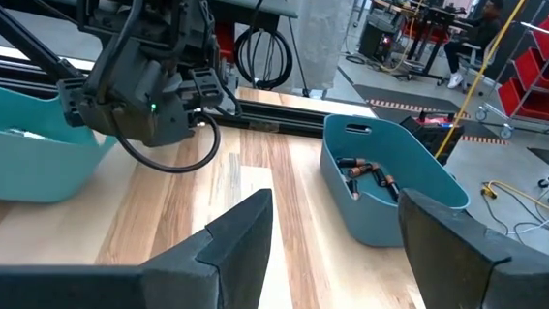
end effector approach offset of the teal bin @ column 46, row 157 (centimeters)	16
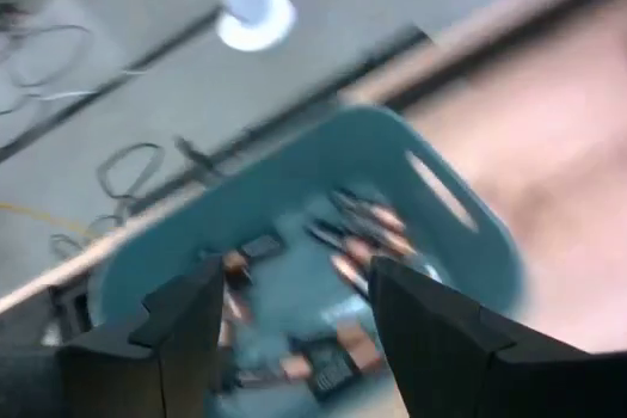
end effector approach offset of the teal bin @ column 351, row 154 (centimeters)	15
